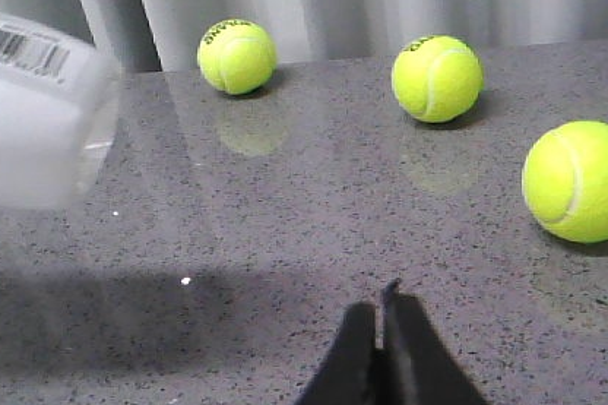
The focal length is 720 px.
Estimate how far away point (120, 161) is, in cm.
56.8
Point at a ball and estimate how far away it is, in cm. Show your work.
Position in the image: (585, 173)
Edge pixels: (586, 122), (586, 241)
Apparent size = 241 − 122 = 119 px
Real size ≈ 6.4 cm
Distance = focal length × real size ÷ apparent size = 720 × 6.4 ÷ 119 = 38.7 cm
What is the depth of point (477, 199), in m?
0.452
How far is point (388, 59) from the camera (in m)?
0.681
